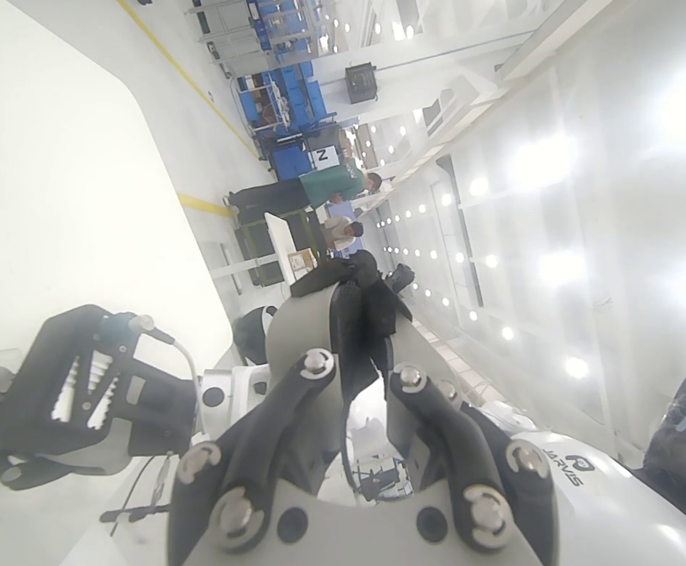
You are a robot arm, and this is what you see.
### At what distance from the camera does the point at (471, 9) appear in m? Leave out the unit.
4.42

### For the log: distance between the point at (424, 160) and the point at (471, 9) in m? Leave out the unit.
2.26

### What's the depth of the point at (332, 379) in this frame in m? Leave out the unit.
0.10

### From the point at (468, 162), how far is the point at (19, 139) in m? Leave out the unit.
5.95

